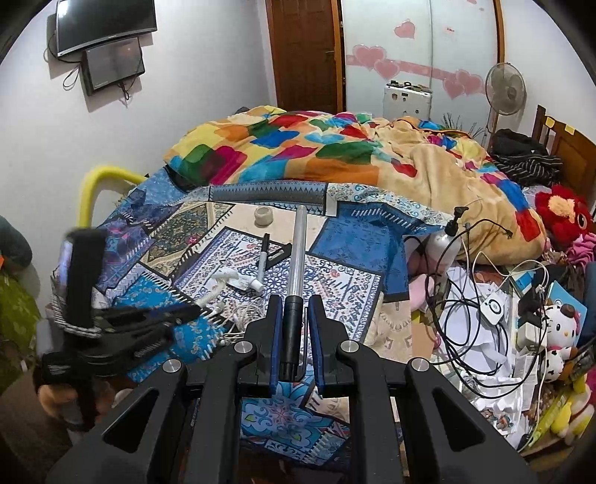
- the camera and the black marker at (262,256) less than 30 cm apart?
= no
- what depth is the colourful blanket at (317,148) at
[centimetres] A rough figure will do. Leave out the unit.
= 59
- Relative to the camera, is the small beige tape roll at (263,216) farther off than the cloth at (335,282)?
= yes
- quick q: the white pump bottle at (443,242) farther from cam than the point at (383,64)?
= no
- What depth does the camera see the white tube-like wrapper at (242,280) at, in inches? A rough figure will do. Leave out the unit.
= 14
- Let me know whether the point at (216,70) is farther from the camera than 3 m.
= no
